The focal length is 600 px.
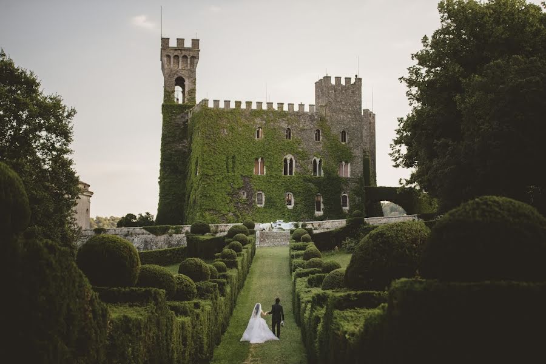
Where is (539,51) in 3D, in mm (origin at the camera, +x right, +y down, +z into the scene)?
(11282, -5519, 25359)

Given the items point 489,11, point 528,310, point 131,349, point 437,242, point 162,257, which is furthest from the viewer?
point 162,257

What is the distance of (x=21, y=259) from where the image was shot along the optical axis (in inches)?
272

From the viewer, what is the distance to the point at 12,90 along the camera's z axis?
28484 millimetres

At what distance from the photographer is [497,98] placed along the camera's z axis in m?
22.9

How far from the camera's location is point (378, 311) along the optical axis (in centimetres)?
782

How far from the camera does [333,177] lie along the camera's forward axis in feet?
178

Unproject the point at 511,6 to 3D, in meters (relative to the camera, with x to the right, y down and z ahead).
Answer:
(10.68, -7.85, 26.83)

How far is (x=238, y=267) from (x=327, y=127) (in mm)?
32527

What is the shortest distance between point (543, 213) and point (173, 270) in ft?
61.9

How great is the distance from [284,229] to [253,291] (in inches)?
758

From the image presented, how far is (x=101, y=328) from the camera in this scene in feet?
27.5

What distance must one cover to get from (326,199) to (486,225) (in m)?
46.2

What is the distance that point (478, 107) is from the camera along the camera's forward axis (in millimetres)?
24047

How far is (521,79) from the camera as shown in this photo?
2241 centimetres

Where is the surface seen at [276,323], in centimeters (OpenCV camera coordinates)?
(10, 433, 1828)

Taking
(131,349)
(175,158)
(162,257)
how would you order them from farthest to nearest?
(175,158), (162,257), (131,349)

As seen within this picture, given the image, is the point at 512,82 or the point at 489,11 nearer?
the point at 512,82

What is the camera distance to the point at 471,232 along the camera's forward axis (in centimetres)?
738

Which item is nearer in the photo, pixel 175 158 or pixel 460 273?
pixel 460 273

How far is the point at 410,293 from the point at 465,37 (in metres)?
23.6

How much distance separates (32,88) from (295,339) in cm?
1917

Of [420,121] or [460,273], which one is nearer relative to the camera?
[460,273]
